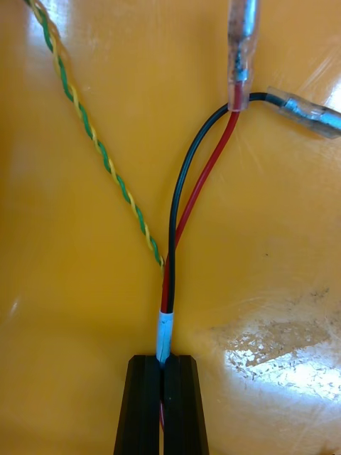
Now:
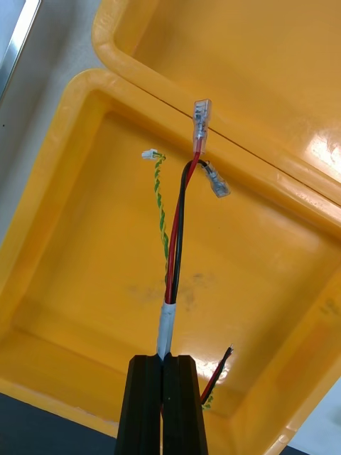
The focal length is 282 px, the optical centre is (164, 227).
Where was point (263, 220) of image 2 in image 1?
out of view
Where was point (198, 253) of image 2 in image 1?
out of view
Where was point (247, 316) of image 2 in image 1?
out of view
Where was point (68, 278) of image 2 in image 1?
[19, 332]
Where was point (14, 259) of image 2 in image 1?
out of view
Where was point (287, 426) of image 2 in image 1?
out of view
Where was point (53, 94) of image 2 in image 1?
out of view
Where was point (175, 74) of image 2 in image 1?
out of view
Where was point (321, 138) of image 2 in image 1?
out of view
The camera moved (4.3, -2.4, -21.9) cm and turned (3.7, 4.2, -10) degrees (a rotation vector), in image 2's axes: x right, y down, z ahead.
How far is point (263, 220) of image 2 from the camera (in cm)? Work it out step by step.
Same point in image 1: out of view, so can't triangulate
Estimated depth ~ 29.8 cm
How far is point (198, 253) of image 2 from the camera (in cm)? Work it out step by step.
Same point in image 1: out of view, so can't triangulate
Estimated depth ~ 30.5 cm
